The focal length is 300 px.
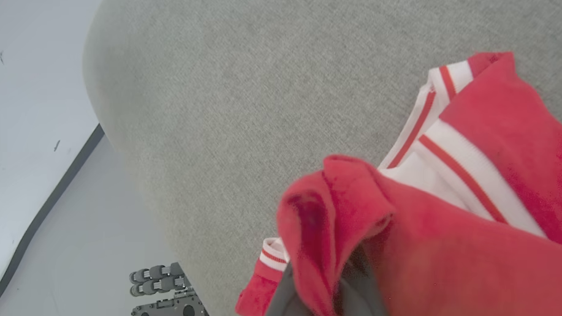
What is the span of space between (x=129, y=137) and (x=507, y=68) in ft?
0.978

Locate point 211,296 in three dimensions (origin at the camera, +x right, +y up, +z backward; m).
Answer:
(-0.049, -0.099, -0.220)

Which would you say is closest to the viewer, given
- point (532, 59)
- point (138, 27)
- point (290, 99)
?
point (532, 59)

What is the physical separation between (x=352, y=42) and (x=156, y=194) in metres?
0.198

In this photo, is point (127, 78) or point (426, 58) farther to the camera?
point (127, 78)

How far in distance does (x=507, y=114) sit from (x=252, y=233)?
0.157 metres

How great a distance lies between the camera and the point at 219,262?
8.65 inches

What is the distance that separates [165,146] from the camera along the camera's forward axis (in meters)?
0.269

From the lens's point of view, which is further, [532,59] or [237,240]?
[237,240]

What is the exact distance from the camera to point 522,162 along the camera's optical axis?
106mm

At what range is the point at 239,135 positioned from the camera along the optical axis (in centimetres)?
21.8

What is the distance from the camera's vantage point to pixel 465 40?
14.7cm

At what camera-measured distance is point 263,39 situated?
0.718ft

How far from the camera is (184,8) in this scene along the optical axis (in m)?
0.275

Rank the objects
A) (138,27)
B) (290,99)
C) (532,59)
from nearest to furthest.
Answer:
1. (532,59)
2. (290,99)
3. (138,27)

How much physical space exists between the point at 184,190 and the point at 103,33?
214mm

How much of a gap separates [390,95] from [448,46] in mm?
38

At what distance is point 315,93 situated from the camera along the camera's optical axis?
0.614ft

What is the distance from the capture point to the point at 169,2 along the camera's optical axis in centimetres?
28.8

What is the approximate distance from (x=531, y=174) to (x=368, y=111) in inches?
3.29

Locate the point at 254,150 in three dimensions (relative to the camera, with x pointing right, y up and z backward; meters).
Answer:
(-0.017, 0.004, -0.208)

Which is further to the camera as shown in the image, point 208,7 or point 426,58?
point 208,7

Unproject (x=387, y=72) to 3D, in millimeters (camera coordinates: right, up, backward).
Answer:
(59, 47, -165)
